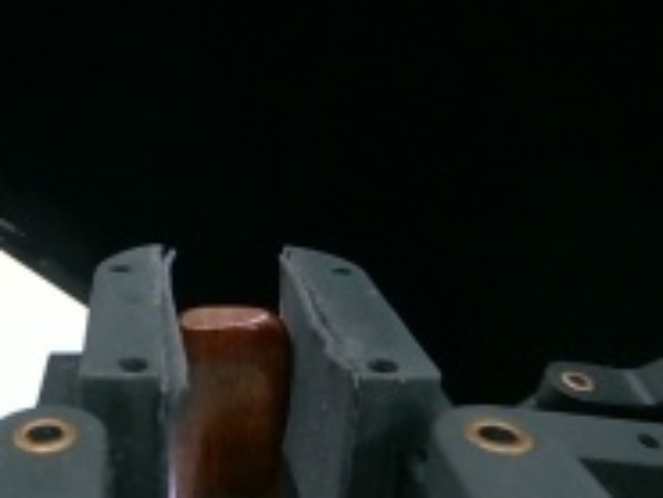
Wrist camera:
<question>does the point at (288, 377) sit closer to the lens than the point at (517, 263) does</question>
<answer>Yes.</answer>
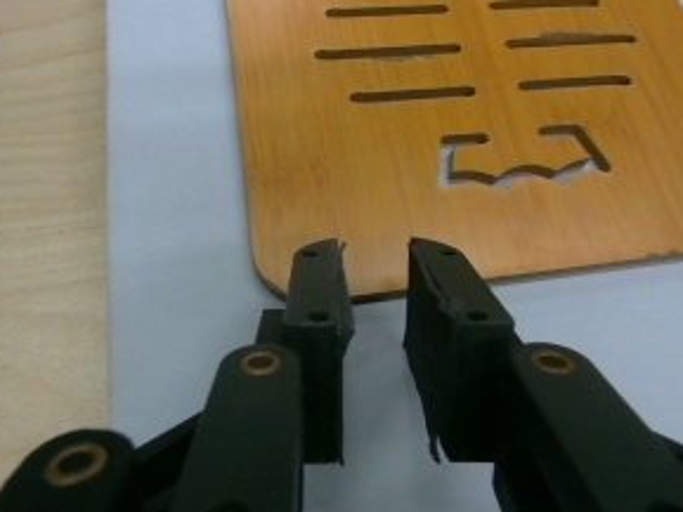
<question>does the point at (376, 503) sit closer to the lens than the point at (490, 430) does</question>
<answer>No.</answer>
